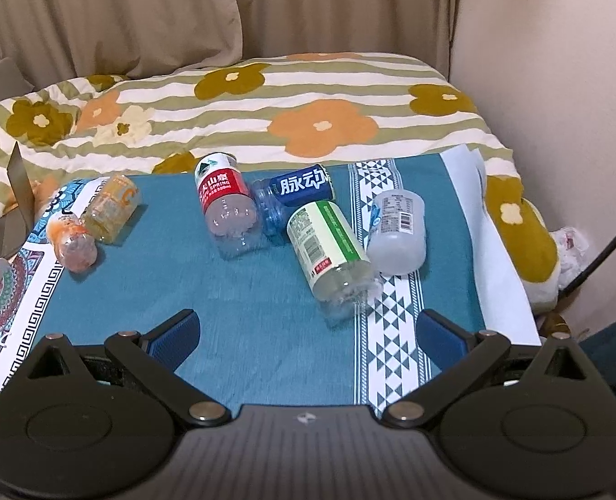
Query: I want to know how far the point at (330, 249) is from the camera. (in cm)
Result: 30.2
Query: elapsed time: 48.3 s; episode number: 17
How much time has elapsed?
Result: 48.3 s
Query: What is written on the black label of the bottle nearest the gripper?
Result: Its label isn't black; it's green and white.
Query: For this image, determine the depth of the wall at (573, 67). (in cm)
Result: 53.2
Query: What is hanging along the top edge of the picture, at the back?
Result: A beige-brown curtain
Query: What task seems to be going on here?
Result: A two-fingered gripper seems to be getting ready to pick up one of the bottles lying on the cloth.
